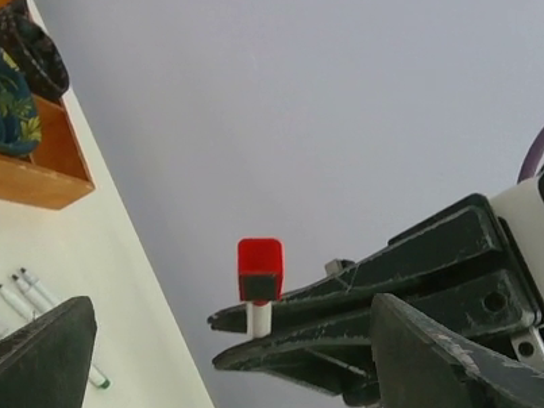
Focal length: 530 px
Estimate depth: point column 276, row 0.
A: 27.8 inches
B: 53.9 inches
A
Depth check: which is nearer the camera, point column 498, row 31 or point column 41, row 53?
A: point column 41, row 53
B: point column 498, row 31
A
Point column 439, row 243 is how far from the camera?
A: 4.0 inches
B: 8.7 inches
B
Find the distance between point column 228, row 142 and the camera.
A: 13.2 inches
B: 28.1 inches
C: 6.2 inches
B
